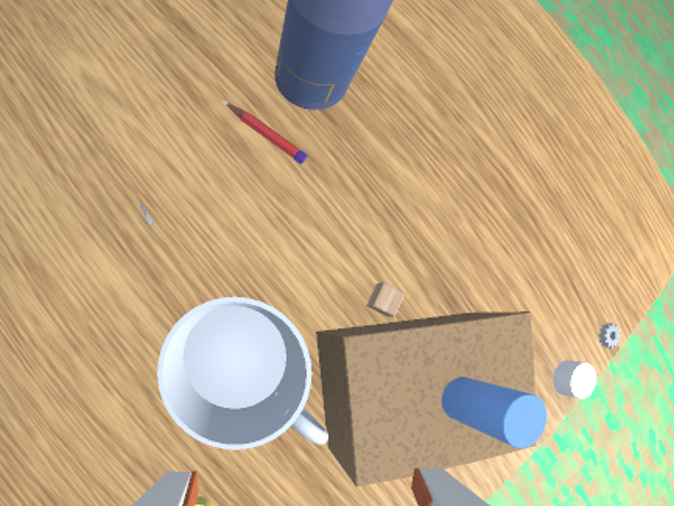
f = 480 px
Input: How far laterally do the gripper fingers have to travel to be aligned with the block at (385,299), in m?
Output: 0.076 right
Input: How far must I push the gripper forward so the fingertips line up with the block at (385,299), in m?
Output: 0.256
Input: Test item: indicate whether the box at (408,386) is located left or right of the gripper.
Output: right
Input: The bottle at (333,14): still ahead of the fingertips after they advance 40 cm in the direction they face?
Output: Nope.
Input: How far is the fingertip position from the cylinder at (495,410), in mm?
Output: 150
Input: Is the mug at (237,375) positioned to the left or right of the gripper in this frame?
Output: left
